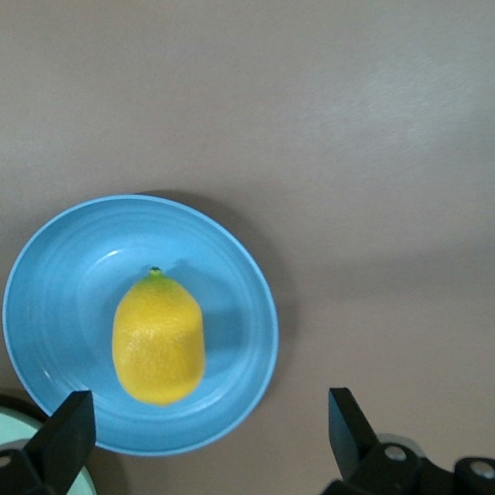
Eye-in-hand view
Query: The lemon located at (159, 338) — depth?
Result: 24.1 centimetres.
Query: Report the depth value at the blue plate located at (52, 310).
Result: Depth: 29.4 centimetres.
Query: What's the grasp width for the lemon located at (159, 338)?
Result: 5.7 centimetres wide.
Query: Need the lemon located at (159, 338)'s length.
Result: 8.9 centimetres.
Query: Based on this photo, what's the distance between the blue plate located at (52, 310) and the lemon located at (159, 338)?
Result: That's roughly 10.5 centimetres.
